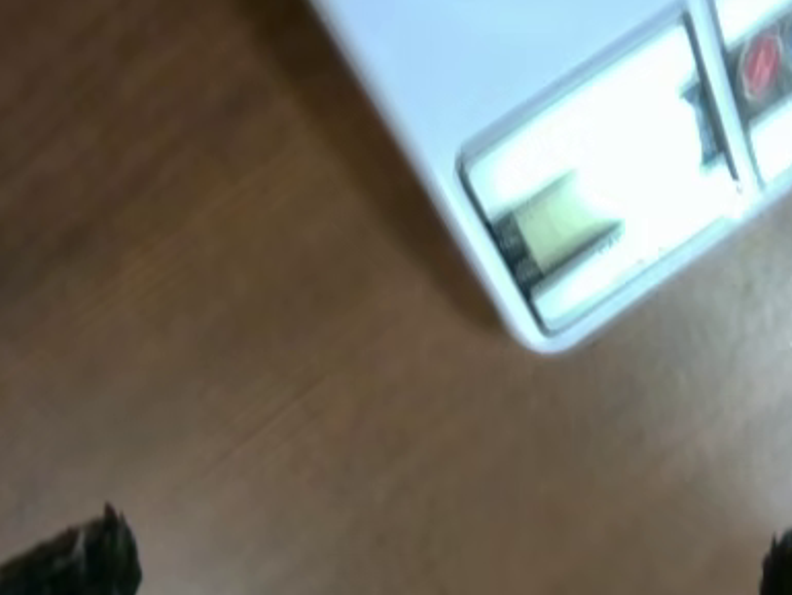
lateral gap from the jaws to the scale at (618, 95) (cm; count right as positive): 3.8
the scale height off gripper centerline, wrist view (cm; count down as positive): -5.2
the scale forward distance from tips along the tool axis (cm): 9.7
